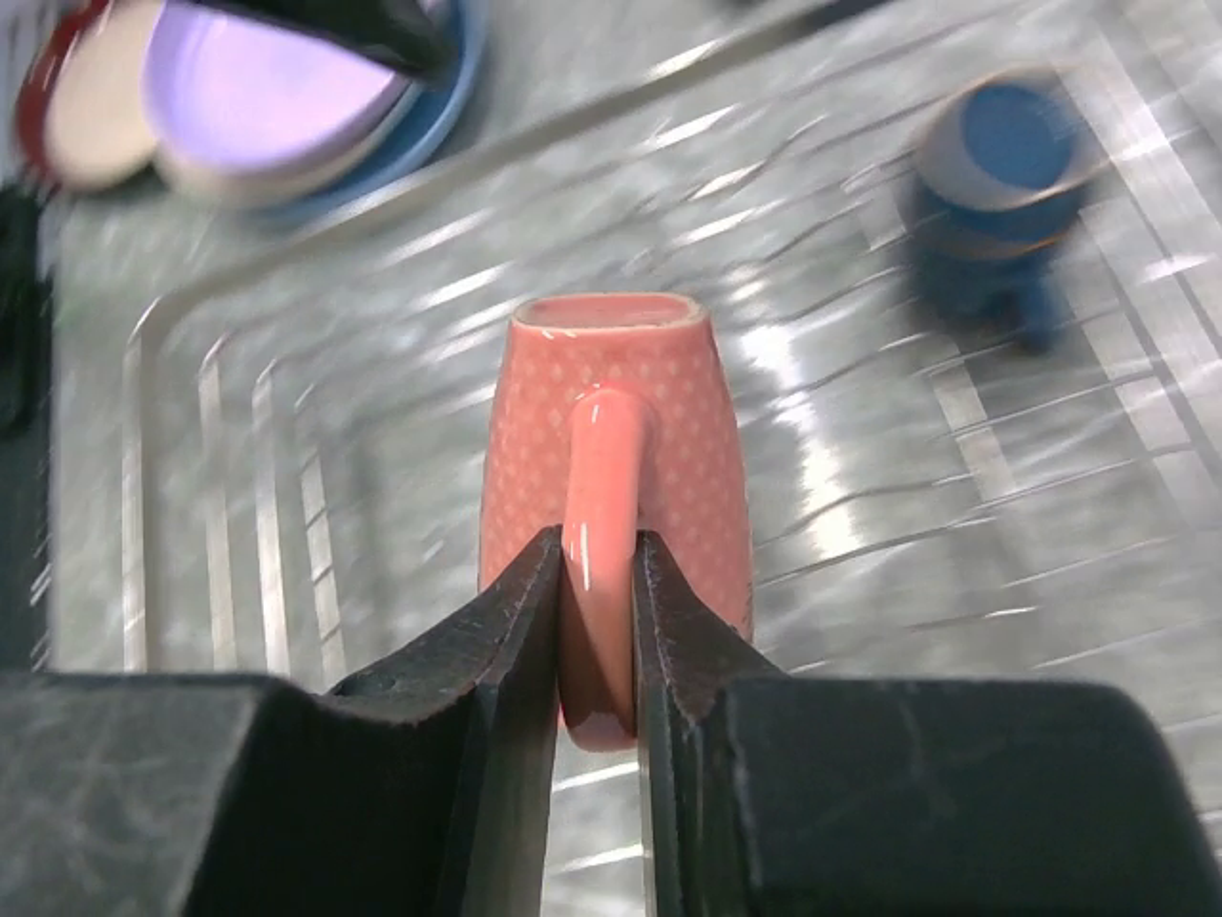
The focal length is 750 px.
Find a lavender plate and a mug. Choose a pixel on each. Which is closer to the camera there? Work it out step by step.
Lavender plate: at (249, 96), depth ≈ 44.5 cm
Mug: at (613, 434), depth ≈ 14.7 cm
Comparison: 14.7 < 44.5
Closer: mug
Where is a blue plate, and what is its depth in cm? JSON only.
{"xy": [430, 119], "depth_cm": 41.8}
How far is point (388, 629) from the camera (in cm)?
37.6
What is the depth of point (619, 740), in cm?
13.0
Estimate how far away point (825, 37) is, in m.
0.395
